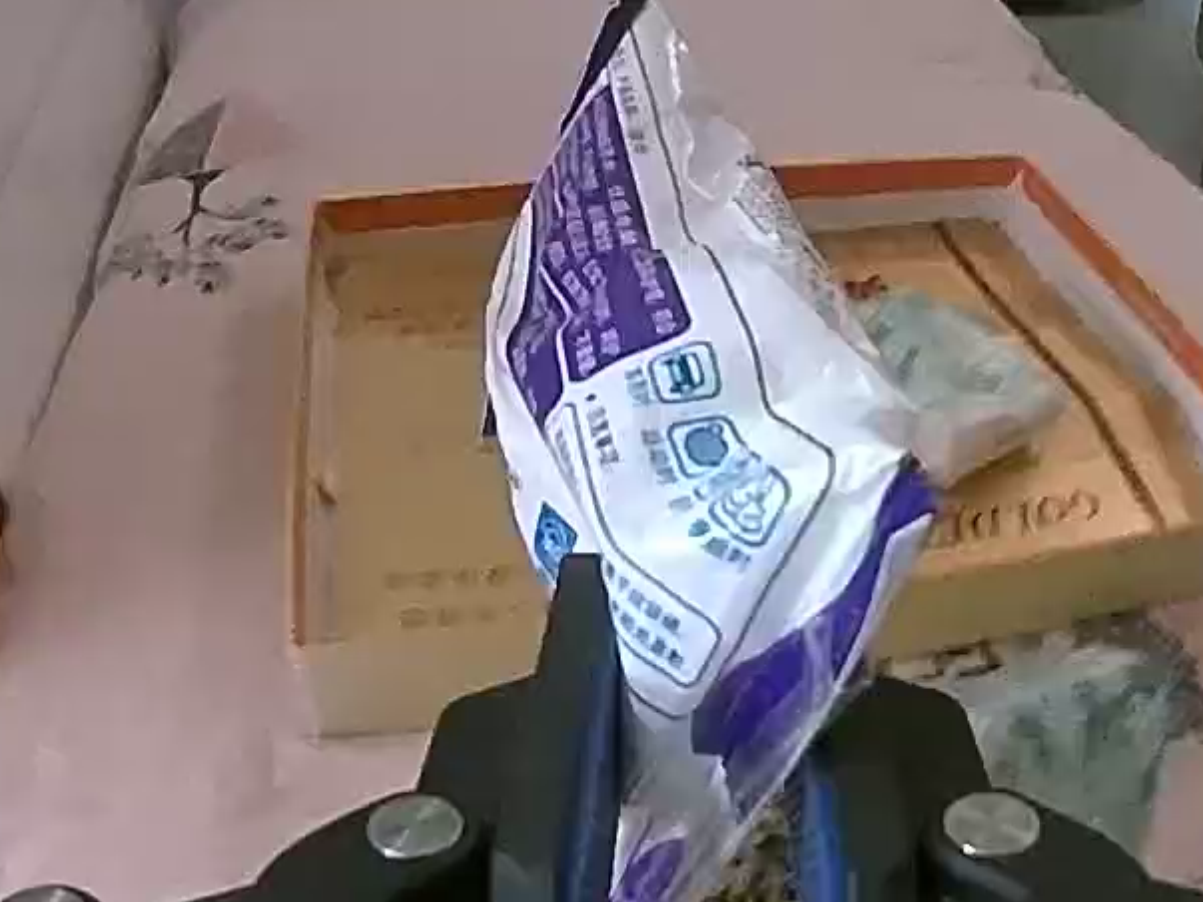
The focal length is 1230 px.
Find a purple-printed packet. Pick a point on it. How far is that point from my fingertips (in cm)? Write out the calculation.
Where the fingertips would meet: at (705, 590), depth ≈ 13.1 cm
Purple-printed packet: at (693, 412), depth ≈ 11.5 cm
Forward = object depth − fingertip depth = 11.5 − 13.1 = -1.6 cm
Right of the fingertips ≈ -0.1 cm
Down from the fingertips ≈ -2.2 cm
Straight-line distance = √(forward² + right² + down²) = √((-1.6)² + (-0.1)² + (-2.2)²) = 2.7 cm
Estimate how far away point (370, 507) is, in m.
0.354
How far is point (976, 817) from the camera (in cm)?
7.8
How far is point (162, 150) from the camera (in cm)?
57.4
